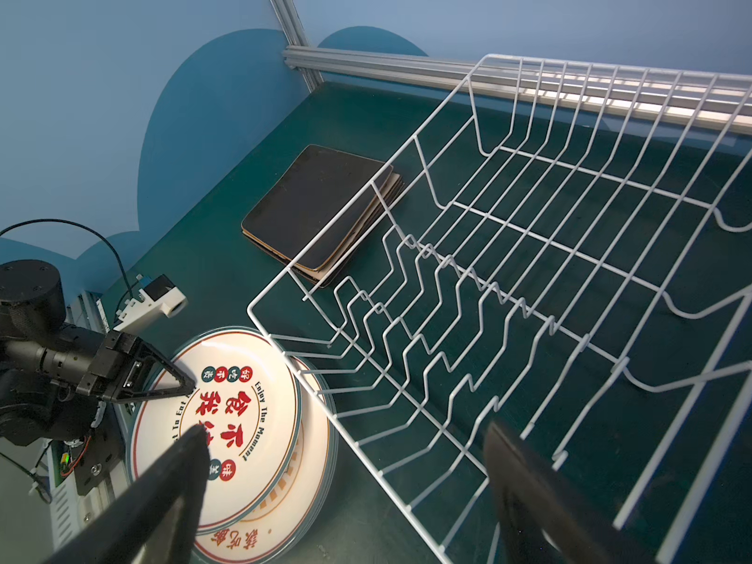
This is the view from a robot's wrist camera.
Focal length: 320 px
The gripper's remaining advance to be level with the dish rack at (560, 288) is 22.8 centimeters.
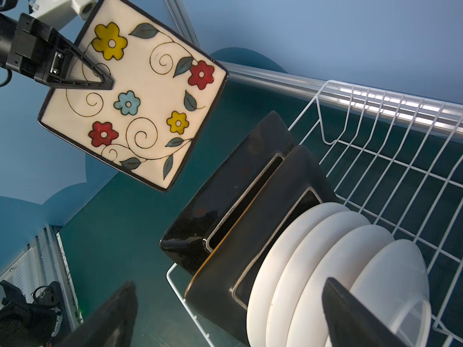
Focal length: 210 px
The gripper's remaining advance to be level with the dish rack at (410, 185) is 25.2 centimeters.
